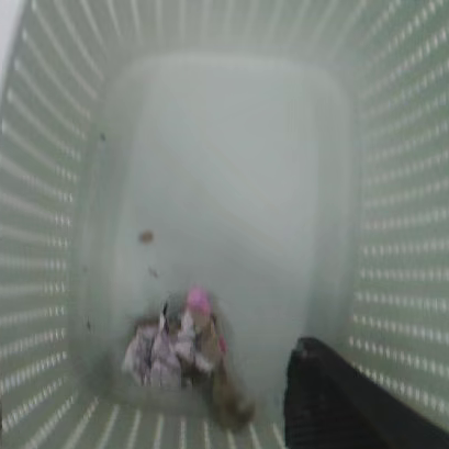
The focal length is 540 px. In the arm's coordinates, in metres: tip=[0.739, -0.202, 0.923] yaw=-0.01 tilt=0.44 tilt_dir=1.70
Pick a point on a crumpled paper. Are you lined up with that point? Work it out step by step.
Crumpled paper: at (176, 347)
Going straight down, the gripper lands at: (153, 301)
Offset right in the image ≈ 0.009 m
Offset up in the image ≈ -0.019 m
Image right, in the arm's axes = (cos(yaw), sin(yaw)) = (cos(-0.01), sin(-0.01)) = (1.000, -0.010)
Image up, in the arm's axes = (-sin(yaw), cos(yaw)) = (0.010, 1.000)
Move = offset right × image right + offset up × image up = 0.009 × (1.000, -0.010) + (-0.019) × (0.010, 1.000) = (0.009, -0.019) m
Goal = tip + move = (0.739, -0.202) + (0.009, -0.019) = (0.748, -0.221) m
Distance to move = √(0.009² + (-0.019)²) = 0.021 m
Lined up (within 0.02 m)? 0.021 ≥ 0.02, so no
